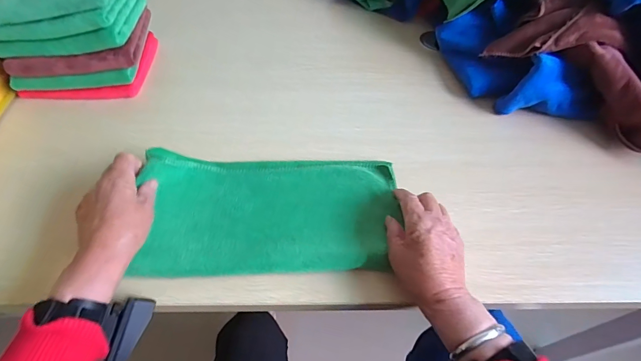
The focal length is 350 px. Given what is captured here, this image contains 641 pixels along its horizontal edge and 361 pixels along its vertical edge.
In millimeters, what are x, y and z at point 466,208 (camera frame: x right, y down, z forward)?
(193, 38, 464)

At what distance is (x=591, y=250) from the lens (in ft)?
1.405

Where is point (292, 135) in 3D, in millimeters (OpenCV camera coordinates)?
(-44, -70, 539)

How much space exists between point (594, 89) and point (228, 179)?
0.559 metres

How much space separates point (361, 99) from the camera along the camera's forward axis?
57.2 centimetres

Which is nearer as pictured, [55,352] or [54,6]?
[55,352]

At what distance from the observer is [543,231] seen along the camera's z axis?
441 millimetres

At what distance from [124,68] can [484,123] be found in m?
0.570

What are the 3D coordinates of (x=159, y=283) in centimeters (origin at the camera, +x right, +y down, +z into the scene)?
(-16.6, 10.5, 36.0)

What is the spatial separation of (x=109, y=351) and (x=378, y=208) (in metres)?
0.311

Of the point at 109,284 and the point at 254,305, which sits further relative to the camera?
the point at 254,305

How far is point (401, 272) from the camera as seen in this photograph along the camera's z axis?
363mm

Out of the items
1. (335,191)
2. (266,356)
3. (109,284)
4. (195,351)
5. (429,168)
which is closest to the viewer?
(109,284)

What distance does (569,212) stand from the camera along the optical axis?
1.514 feet

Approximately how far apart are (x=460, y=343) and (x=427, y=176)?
0.806ft

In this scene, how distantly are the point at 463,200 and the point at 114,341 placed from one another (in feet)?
1.406

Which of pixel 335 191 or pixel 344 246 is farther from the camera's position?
pixel 335 191

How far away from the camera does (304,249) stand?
395 millimetres

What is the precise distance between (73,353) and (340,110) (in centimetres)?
44.0

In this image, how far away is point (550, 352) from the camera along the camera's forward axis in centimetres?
100.9

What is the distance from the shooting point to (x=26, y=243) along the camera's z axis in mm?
419

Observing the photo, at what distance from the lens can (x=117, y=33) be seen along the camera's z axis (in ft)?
1.647

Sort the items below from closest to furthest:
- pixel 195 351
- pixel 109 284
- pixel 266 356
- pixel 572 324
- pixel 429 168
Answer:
pixel 109 284
pixel 429 168
pixel 266 356
pixel 195 351
pixel 572 324
